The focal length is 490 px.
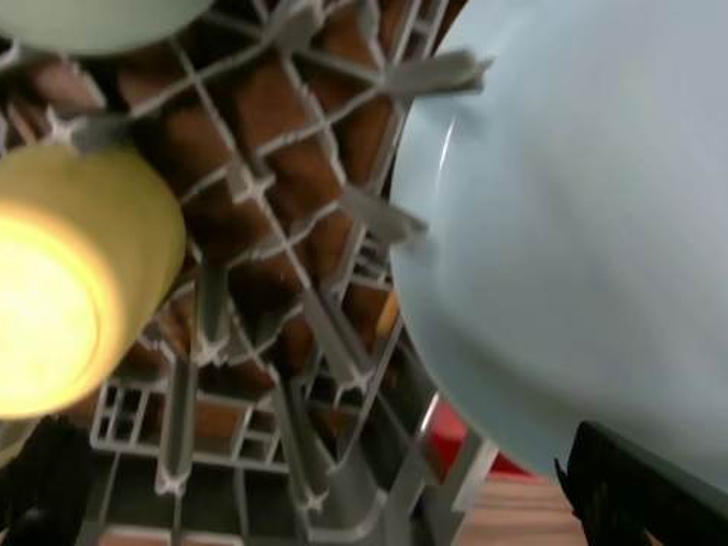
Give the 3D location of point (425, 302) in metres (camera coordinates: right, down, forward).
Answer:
(0.024, 0.012, 0.197)

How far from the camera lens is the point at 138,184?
6.12 inches

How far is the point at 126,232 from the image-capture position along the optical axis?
0.129 m

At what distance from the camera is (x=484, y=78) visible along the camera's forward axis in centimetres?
19.8

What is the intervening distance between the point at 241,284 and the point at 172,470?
0.098 metres

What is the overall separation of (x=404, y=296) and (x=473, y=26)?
10.7 centimetres

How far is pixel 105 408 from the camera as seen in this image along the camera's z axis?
227 millimetres

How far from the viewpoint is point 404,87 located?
0.190 meters

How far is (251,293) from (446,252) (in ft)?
0.321

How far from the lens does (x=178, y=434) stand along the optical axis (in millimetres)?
178

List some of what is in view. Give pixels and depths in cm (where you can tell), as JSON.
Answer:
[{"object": "light-green bowl", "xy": [88, 18]}, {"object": "plate", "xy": [633, 229]}, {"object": "cup", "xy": [11, 288], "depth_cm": 10.6}]

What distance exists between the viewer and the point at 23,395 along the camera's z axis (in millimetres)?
114

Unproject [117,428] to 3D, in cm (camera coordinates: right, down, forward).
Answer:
(-12.3, 7.7, 23.5)

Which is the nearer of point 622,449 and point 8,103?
point 622,449

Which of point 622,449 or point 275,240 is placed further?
point 275,240

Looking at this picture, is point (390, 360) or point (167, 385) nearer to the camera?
point (167, 385)

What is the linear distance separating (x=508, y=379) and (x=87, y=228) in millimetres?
151

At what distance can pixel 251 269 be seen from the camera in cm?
23.7
